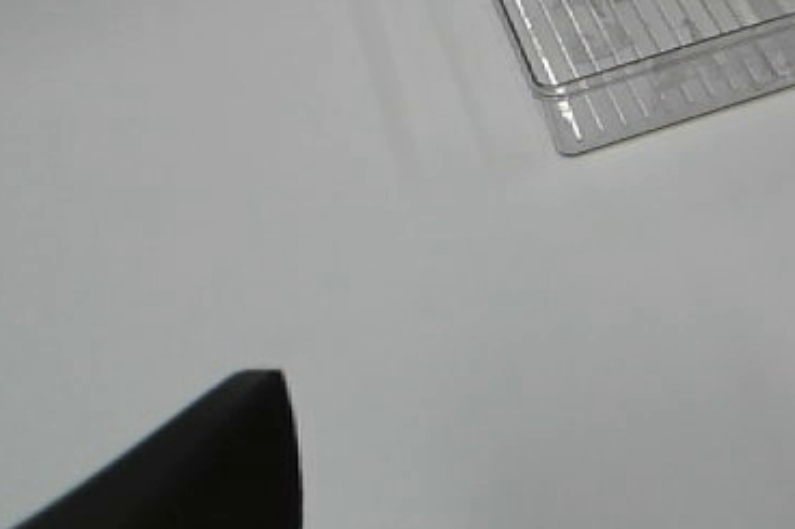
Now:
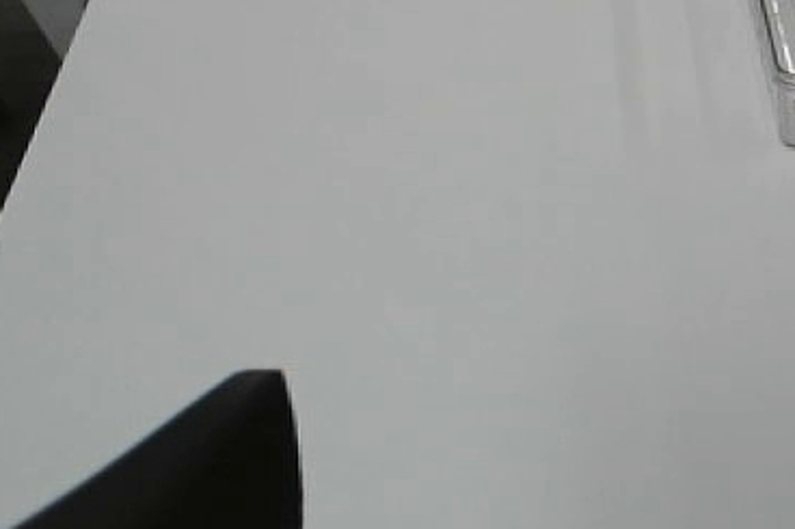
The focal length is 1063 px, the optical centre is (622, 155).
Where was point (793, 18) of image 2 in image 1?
[547, 30]
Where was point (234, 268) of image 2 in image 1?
[4, 413]
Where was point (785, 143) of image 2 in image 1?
[561, 153]
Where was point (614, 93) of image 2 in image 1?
[384, 140]
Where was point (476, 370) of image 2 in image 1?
hidden
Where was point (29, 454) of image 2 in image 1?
out of view
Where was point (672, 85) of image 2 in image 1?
[442, 119]
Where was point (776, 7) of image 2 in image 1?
[528, 23]
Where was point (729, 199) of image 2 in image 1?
[519, 219]
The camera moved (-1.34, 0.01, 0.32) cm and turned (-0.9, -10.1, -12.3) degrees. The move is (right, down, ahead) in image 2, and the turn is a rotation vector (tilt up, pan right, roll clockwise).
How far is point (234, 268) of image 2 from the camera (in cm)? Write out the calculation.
Match in image 1: (4, 413)
Lens distortion: too large to triangulate
Estimated depth ≈ 44.3 cm
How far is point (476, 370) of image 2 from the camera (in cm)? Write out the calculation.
Match in image 1: hidden, so can't triangulate
Estimated depth ≈ 40.4 cm
